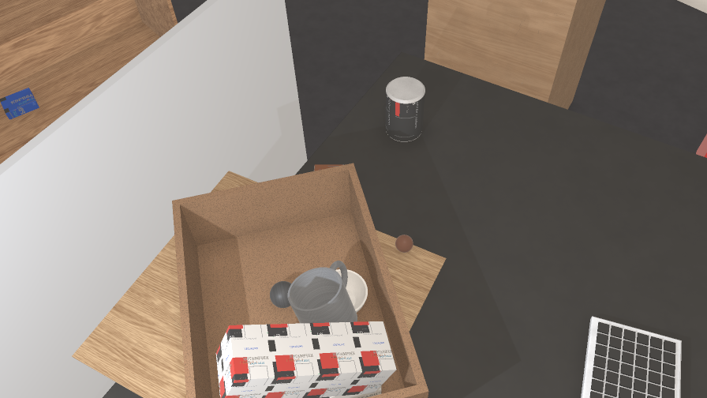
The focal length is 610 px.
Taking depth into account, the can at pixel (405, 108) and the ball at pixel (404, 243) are 10.5 inches apart.
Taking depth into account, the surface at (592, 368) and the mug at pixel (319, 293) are 16.4 inches apart.
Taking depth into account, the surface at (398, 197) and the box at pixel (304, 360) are 17.8 inches apart.
